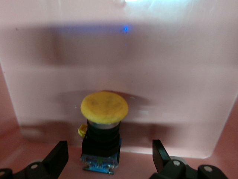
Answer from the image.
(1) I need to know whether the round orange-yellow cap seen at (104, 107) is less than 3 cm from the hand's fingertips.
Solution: Nope.
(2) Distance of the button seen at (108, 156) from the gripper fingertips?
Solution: 3.2 cm.
